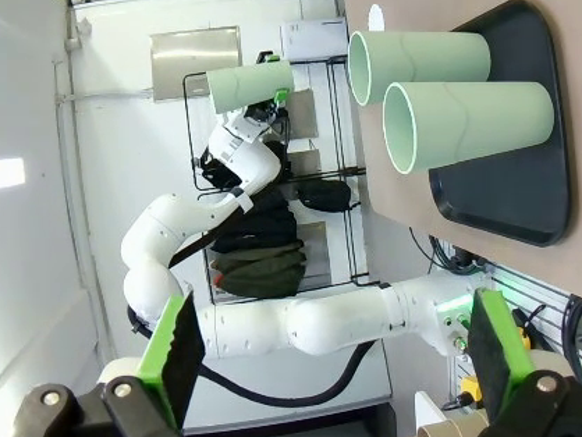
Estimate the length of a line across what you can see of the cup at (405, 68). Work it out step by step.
Actual size: about 17.2 cm
Endpoints: (348, 68), (489, 68)
Apparent size = 489 - 348 = 141 px
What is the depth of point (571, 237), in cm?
46.8
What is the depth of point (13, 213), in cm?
257.6
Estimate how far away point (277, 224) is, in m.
4.047
